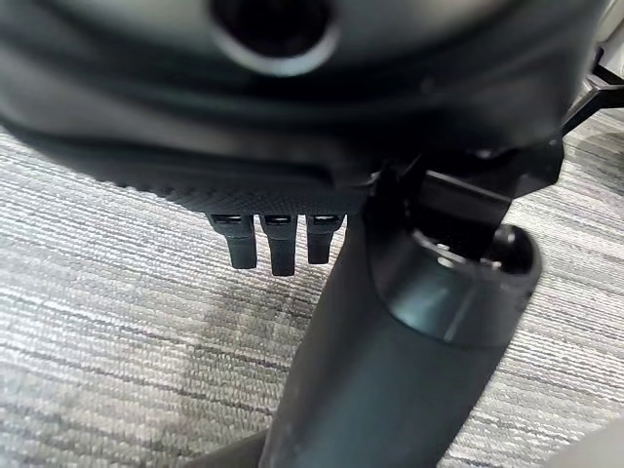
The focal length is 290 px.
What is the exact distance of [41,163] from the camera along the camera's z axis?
234 millimetres

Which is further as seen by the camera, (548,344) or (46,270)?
(548,344)

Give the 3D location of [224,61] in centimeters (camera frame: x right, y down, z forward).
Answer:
(-1.5, -2.7, 4.3)

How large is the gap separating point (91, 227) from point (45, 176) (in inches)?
2.65

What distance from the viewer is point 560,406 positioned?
0.702 feet

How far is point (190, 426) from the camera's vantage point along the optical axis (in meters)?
0.151

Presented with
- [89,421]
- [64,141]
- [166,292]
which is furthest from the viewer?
[166,292]

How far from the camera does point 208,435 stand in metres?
0.150

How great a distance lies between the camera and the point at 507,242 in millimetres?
63

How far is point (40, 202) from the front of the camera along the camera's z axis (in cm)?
21.1

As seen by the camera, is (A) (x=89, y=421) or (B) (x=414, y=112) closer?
(B) (x=414, y=112)

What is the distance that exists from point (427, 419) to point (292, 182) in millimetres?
62

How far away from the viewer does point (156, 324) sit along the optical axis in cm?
17.8

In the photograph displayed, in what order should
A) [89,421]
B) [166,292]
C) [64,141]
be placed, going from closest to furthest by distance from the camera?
[64,141] < [89,421] < [166,292]

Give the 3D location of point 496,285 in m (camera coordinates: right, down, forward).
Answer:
(0.031, 0.007, 0.055)

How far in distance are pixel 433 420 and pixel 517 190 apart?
2.17 inches

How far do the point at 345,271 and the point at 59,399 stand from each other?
0.171m

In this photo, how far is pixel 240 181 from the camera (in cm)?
6.1

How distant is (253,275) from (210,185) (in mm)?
162

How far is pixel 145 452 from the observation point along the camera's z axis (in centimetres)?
14.0

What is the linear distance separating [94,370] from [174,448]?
0.060 metres

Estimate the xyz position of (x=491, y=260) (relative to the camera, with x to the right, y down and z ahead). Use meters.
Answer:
(0.034, 0.003, 0.060)
